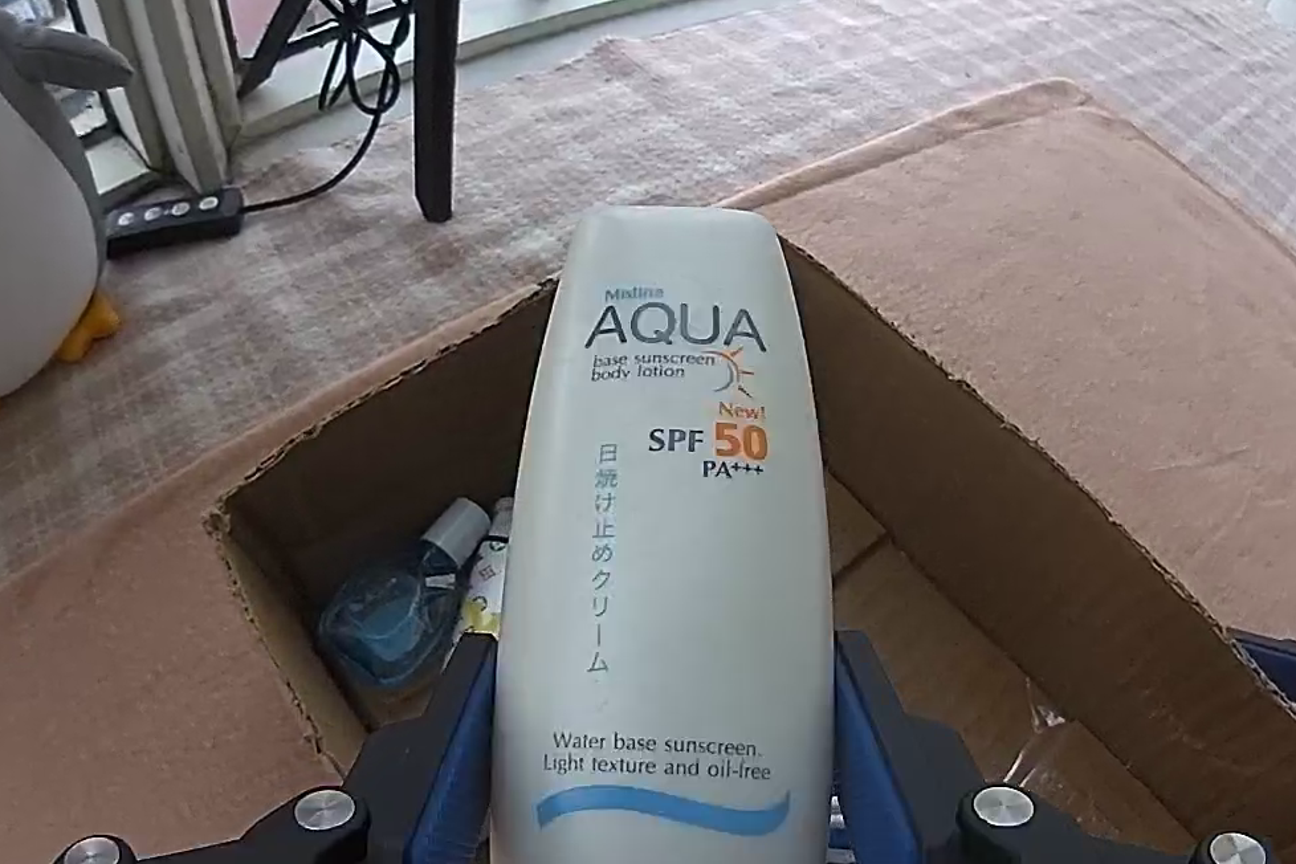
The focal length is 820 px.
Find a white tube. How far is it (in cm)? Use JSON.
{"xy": [668, 634], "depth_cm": 10.1}
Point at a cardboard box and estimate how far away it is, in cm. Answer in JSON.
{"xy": [1014, 610], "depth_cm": 21.6}
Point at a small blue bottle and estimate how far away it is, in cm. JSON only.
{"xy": [388, 622], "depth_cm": 20.4}
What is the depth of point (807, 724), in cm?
10.0
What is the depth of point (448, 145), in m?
0.304
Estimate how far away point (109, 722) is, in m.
0.185
